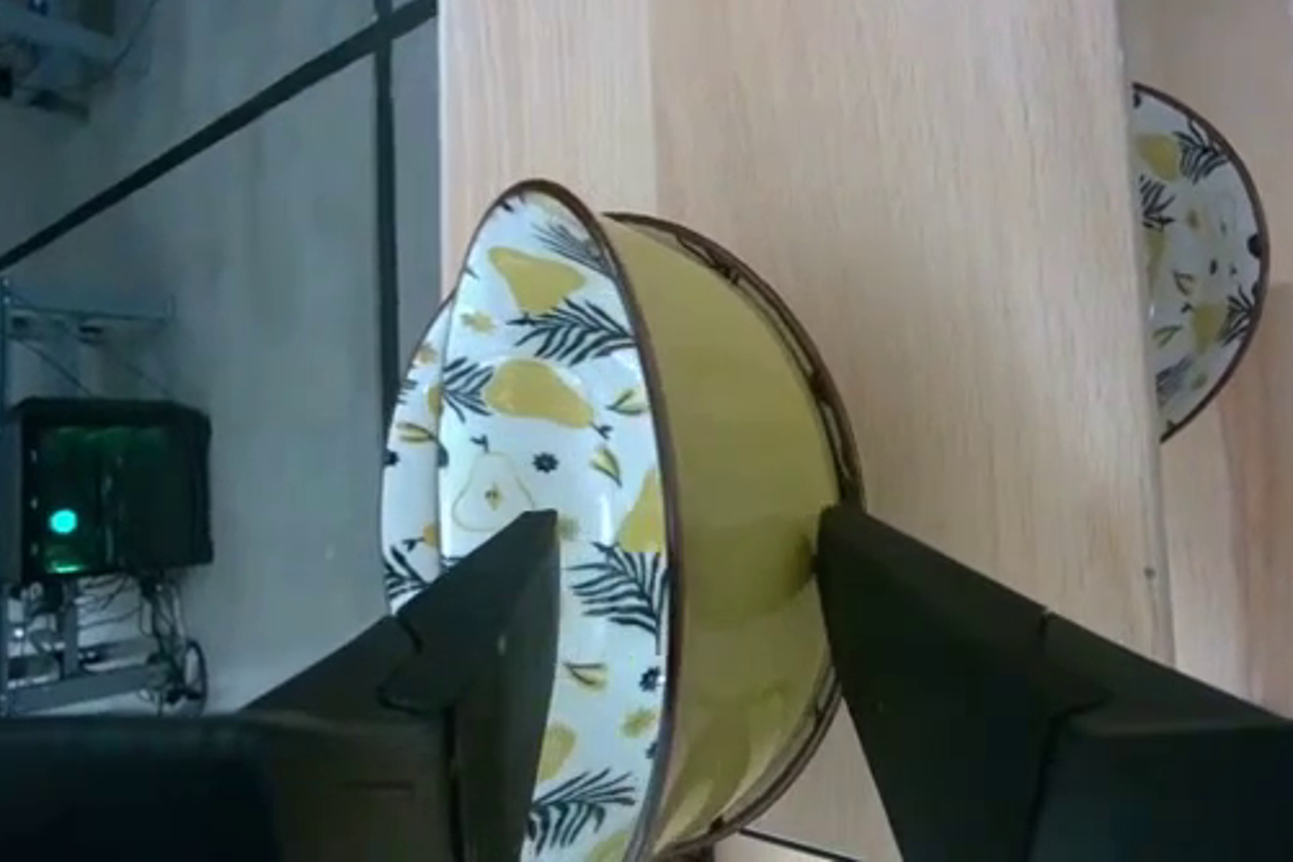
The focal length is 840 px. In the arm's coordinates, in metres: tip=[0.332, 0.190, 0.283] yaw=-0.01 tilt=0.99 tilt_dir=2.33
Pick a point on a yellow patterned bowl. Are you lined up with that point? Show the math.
Yellow patterned bowl: pixel (674, 471)
Where the gripper would land if lowered vertically: (1193, 612)
Gap right in the picture ≈ 0.007 m (measured in the arm's xy plane; from this camera angle, the point appears left of the landing spot)
Gap up in the picture ≈ 0.008 m
Picture right, in the arm's axes = (cos(yaw), sin(yaw)) = (cos(-0.01), sin(-0.01)) = (1.000, -0.010)
Picture up, in the arm's axes = (-sin(yaw), cos(yaw)) = (0.010, 1.000)
Move = gap right × picture right + gap up × picture up = 0.007 × (1.000, -0.010) + 0.008 × (0.010, 1.000) = (0.007, 0.008) m
Target = tip + move = (0.332, 0.190) + (0.007, 0.008) = (0.339, 0.198) m
Distance to move = √(0.007² + 0.008²) = 0.011 m
Lined up (within 0.02 m)? 0.011 < 0.02, so yes
